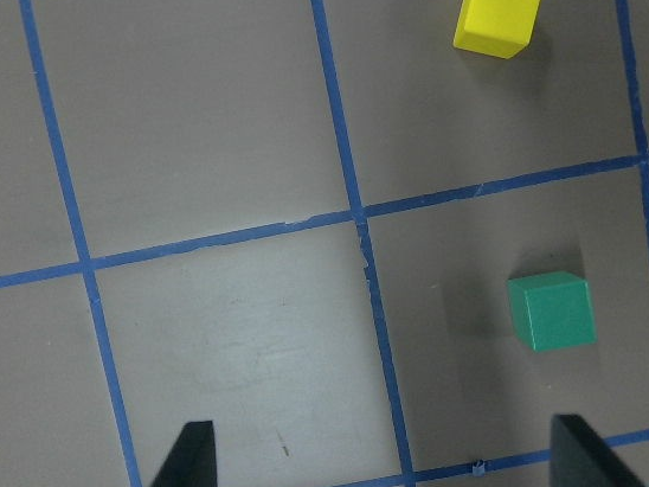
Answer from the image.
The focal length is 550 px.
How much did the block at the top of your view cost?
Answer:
I can't tell from the photo.
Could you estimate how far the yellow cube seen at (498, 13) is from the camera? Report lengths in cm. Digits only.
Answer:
39.4
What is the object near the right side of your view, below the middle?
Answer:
A green cube
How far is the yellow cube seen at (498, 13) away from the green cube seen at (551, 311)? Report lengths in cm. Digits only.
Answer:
22.6
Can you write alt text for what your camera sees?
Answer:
Two coloured blocks sit on a grey surface marked with a grid of blue lines, with dark gripper tips at the bottom corners.
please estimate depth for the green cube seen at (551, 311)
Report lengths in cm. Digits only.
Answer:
41.9
